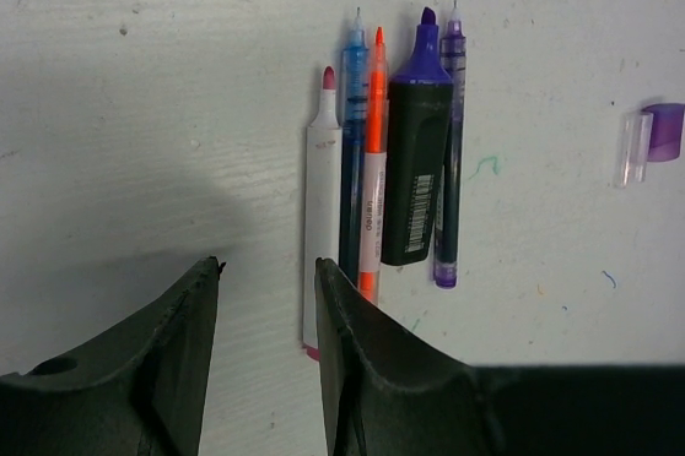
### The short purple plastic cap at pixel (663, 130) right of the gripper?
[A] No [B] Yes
[B]

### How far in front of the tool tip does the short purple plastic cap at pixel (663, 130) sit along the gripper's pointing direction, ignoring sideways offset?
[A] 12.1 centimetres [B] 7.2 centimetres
[A]

